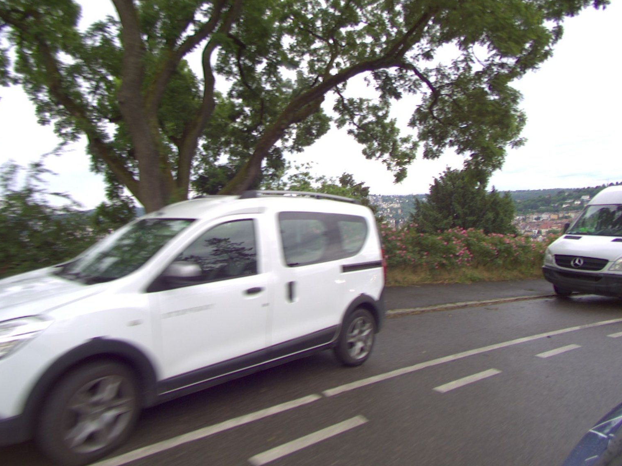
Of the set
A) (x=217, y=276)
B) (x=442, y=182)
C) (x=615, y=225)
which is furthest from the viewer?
(x=442, y=182)

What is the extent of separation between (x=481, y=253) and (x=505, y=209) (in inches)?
444

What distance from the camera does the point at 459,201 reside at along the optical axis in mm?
22423

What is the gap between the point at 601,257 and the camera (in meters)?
8.75

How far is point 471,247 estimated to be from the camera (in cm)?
1270

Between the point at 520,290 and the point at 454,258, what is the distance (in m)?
1.72

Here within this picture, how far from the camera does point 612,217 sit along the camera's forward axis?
1075 cm

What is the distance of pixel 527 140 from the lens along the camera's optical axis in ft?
44.9

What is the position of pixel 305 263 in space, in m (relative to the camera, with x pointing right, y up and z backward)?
(-0.06, -0.29, -3.94)

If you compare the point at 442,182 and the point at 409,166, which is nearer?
the point at 409,166

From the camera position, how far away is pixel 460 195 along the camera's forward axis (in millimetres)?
21994

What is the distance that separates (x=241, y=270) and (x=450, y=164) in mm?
21529

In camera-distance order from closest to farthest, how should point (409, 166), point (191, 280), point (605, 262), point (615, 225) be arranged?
point (191, 280), point (605, 262), point (615, 225), point (409, 166)

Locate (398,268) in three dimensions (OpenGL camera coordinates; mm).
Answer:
(2312, -913, -11201)

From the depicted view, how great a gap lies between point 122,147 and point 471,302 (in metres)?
8.25

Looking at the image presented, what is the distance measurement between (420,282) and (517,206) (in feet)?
47.5

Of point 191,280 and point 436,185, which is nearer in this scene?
point 191,280

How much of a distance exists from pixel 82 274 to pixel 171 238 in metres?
0.79

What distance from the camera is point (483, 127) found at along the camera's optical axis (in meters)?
11.6

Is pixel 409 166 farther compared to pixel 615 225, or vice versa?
pixel 409 166

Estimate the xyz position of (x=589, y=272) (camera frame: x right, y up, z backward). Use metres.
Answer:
(5.64, -0.77, -8.90)

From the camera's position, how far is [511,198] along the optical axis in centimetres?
2227

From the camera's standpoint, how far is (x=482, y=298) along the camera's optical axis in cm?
888
